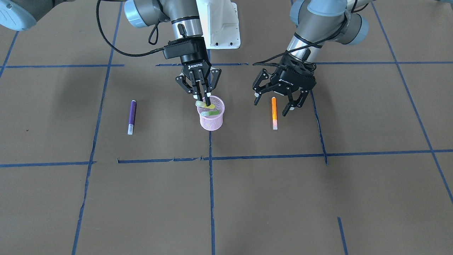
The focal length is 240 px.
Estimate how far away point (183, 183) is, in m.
0.800
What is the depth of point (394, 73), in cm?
101.7
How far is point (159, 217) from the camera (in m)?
0.750
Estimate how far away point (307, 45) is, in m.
0.574
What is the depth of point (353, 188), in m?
0.812
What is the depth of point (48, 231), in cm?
72.3
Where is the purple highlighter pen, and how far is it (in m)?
(132, 112), 0.883 m
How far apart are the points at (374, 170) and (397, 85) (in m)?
0.397
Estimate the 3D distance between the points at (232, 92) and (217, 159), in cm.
27.4
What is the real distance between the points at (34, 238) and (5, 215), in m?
0.118
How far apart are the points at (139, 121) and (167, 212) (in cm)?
33.6
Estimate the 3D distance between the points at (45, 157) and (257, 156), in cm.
70.7
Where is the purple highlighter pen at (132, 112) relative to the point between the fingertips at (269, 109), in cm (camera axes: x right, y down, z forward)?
-46.6, 0.0, 16.0
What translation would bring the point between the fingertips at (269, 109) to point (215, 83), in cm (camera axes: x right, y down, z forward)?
-15.7, -6.7, -5.4
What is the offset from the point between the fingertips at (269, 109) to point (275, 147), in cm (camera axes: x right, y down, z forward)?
4.3, 12.4, 13.5
